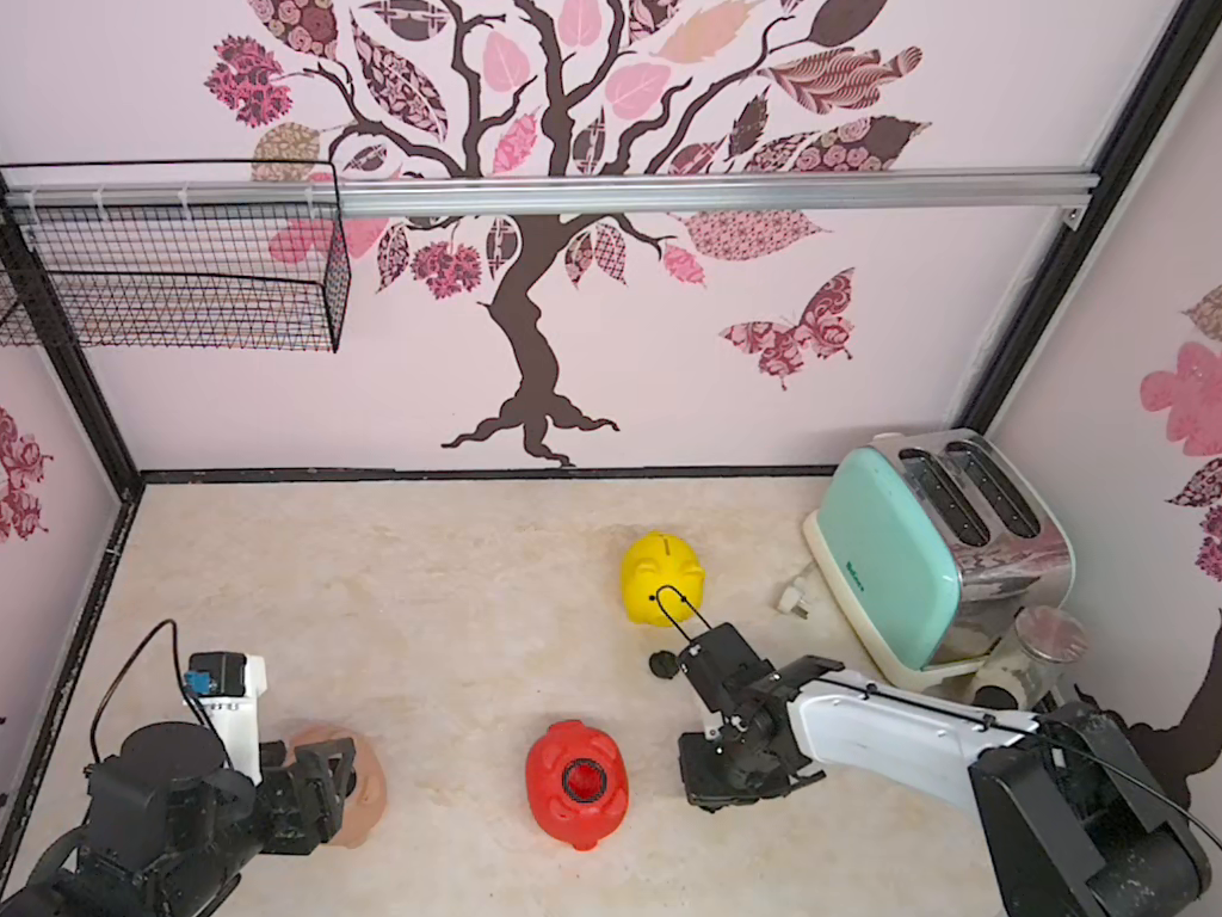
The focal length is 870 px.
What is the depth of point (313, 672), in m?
1.029
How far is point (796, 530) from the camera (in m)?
1.166
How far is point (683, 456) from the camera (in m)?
1.274
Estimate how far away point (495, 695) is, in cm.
102.0
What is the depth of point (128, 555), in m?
1.139
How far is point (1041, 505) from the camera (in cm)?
94.6
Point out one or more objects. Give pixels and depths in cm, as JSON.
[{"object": "mint green toaster", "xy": [934, 551], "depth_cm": 91.6}, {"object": "glass spice jar", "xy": [1028, 659], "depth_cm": 88.4}, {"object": "black wire basket", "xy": [123, 258], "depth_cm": 96.5}, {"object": "yellow piggy bank", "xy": [662, 577], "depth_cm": 101.7}]
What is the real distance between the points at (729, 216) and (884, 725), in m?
0.660
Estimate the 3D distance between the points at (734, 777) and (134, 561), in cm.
80.0
